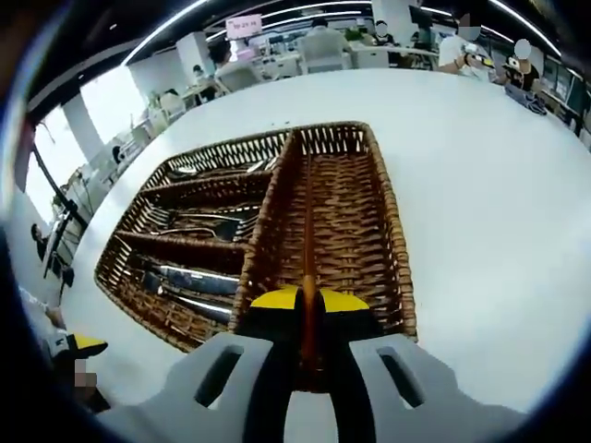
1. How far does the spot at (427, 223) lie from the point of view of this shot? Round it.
About 6 inches
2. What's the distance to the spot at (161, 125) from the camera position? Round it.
About 97 inches
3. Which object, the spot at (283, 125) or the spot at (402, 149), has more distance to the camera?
The spot at (283, 125)
